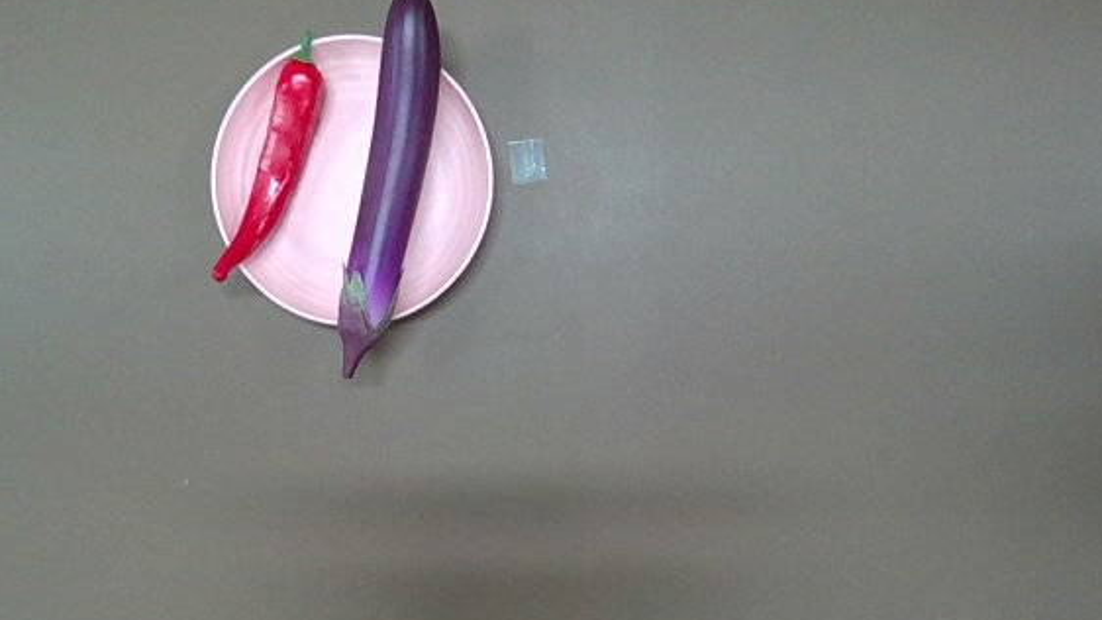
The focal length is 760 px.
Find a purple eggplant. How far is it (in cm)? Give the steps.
Pixel: (410, 40)
Endpoints: (365, 180), (420, 189)
Size in pixels = √((420 - 365)² + (189 - 180)²) = 56 px
True size ≈ 3.6 cm
Depth = focal length · true size / size in pixels = 760 · 3.6 / 56 = 48.9 cm
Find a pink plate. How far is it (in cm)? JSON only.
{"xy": [297, 265], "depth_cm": 55.1}
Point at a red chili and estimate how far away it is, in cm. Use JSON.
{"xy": [300, 87], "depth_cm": 51.4}
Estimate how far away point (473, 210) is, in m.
0.530
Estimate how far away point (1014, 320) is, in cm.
52.8
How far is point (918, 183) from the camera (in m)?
0.523
